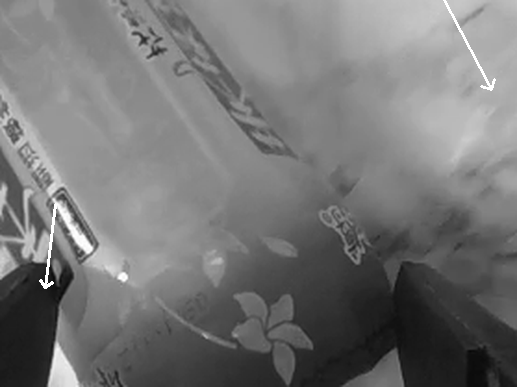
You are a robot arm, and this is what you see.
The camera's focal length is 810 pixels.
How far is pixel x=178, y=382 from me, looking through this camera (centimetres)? 13.3
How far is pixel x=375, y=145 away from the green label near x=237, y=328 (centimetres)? 6.5
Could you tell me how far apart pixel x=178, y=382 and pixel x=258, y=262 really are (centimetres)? 2.4
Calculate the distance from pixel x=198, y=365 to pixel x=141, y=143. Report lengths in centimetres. 4.0
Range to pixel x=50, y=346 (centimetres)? 14.2
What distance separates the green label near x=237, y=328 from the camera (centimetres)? 13.3
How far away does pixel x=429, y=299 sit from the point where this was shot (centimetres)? 12.4
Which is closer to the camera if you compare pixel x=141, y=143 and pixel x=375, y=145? pixel x=141, y=143
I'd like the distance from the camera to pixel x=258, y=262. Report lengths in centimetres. 13.5
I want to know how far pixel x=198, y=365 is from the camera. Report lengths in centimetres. 13.2
